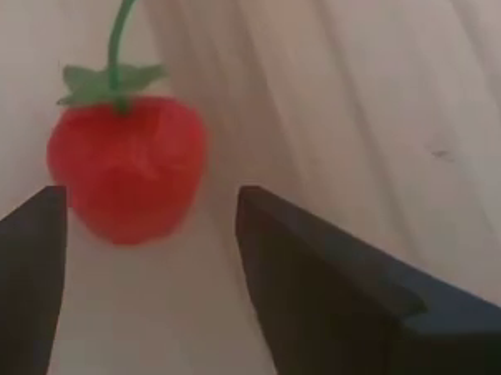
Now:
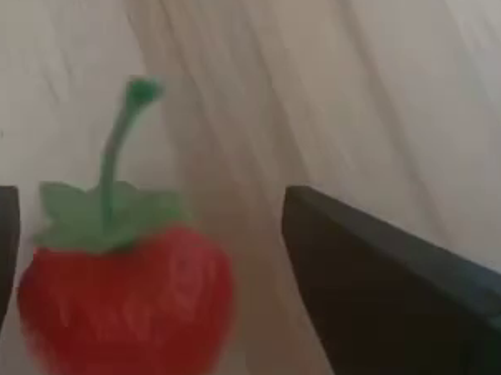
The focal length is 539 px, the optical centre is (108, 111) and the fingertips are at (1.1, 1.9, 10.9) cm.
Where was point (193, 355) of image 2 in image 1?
[177, 191]
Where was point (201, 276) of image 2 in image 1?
[183, 133]
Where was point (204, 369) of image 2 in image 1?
[186, 202]
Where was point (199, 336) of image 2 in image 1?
[181, 177]
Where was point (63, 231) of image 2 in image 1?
[80, 95]
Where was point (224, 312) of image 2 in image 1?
[199, 161]
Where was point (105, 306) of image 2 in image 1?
[112, 149]
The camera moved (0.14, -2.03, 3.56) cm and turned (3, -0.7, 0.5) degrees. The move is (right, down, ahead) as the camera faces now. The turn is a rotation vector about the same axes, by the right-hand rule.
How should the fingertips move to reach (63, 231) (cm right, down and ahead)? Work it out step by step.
Same point in image 1: (80, 95)
Lens distortion: small
Without the rotation = (80, 95) rotated by (-3, 0.7, -0.5) degrees = (87, 123)
Shift in y = 123 - 231 = -108 px
Pixels from centre = 123 - 111 = 12 px
Depth = (focal length * move down - pixels from centre * move ahead) / shift = (539 * (-2.03) - 12 * 3.56) / (-108) = (-1094.17 - 42.72) / (-108) = -1136.89 / (-108) = 10.5 cm
Right of the camera = (x - centre x) * depth / focal length = (63 - 108) * 10.5 / 539 = -0.9 cm
Down from the camera = (y - centre y) * depth / focal length = (231 - 111) * 10.5 / 539 = 2.3 cm
Offset = (right, down, depth) - fingertips = (-0.9, 2.3, 10.5) - (1.1, 1.9, 10.9) = (-2.0, 0.4, -0.4) cm
Between the fingers? yes
